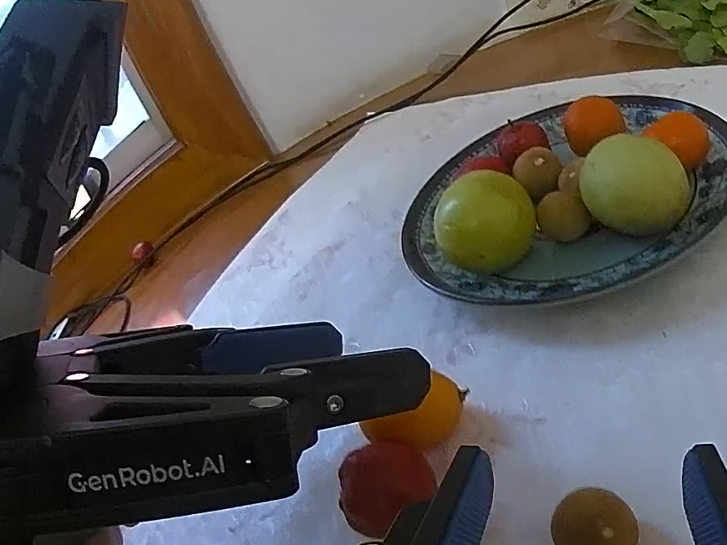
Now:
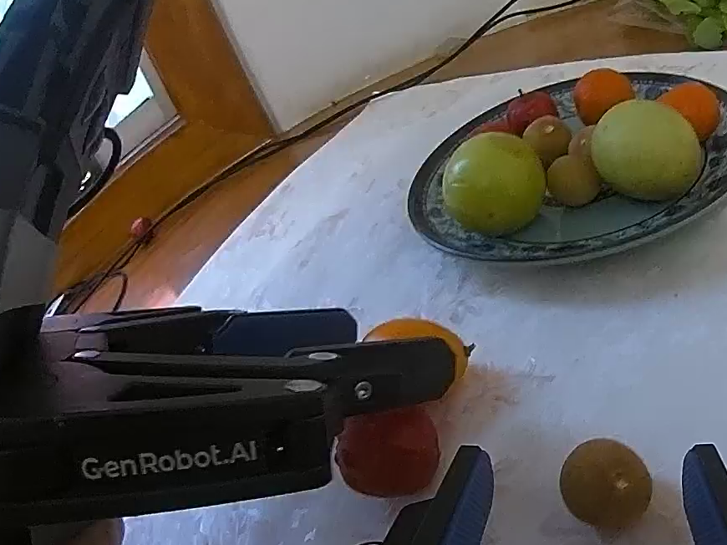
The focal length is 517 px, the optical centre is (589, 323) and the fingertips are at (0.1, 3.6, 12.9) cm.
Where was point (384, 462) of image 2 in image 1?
[385, 505]
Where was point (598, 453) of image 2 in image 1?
[587, 503]
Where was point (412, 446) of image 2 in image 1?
[411, 492]
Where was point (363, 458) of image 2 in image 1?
[363, 503]
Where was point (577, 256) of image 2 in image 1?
[567, 298]
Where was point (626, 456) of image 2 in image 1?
[613, 505]
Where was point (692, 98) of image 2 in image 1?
[679, 127]
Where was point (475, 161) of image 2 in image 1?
[463, 203]
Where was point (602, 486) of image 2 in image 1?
[590, 534]
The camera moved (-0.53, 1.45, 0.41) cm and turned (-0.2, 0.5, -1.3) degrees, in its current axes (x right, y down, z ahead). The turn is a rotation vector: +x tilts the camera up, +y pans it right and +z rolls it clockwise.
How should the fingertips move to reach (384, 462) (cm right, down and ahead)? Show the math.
Match in image 1: (385, 505)
Lens distortion: too large to triangulate
Estimated depth ≈ 13.6 cm
Right of the camera ≈ -5.9 cm
Down from the camera ≈ 4.0 cm
Offset = (right, down, depth) - fingertips = (-5.9, 4.0, 13.6) - (0.1, 3.6, 12.9) = (-6.0, 0.4, 0.7) cm
Would closing now pinch that exact spot? no
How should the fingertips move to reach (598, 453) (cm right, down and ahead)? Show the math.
Match in image 1: (587, 503)
Lens distortion: too large to triangulate
Estimated depth ≈ 13.0 cm
Right of the camera = (x - centre x) * depth / focal length = (598 - 589) * 13.0 / 517 = 0.2 cm
Down from the camera = (y - centre y) * depth / focal length = (453 - 323) * 13.0 / 517 = 3.3 cm
Offset = (right, down, depth) - fingertips = (0.2, 3.3, 13.0) - (0.1, 3.6, 12.9) = (0.1, -0.3, 0.1) cm
Would closing now pinch that exact spot? yes
